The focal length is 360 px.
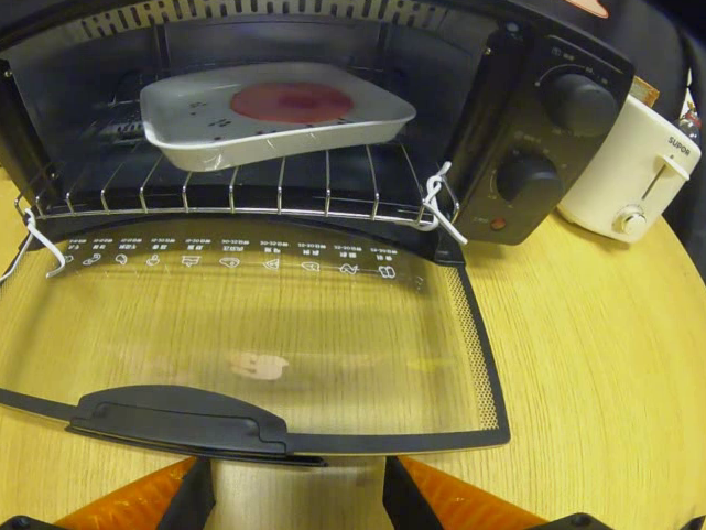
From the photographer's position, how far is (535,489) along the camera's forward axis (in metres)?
0.144

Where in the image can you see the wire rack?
(239, 191)

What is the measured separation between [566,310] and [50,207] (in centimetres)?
36.8

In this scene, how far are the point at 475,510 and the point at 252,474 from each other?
0.105m

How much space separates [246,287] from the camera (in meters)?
0.205

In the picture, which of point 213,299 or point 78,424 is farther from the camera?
point 213,299

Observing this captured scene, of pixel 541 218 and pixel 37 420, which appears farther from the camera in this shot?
pixel 541 218

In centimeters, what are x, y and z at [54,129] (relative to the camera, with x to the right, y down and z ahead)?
(-18.1, -11.4, 15.7)

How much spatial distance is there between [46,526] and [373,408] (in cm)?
15.6

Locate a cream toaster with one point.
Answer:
(636,174)

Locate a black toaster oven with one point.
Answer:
[536, 58]

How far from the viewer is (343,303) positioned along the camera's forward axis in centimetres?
21.1

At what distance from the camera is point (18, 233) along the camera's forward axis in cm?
20.3

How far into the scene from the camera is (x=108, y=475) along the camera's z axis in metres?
0.118

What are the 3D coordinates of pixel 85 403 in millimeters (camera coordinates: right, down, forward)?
(-104, 58, 102)

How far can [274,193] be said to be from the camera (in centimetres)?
19.1

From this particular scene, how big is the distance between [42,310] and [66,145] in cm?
12.8

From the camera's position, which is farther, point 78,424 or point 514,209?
point 514,209

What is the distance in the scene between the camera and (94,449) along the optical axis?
12.5 centimetres

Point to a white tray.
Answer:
(206,141)

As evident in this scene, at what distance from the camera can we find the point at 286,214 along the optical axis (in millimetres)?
195
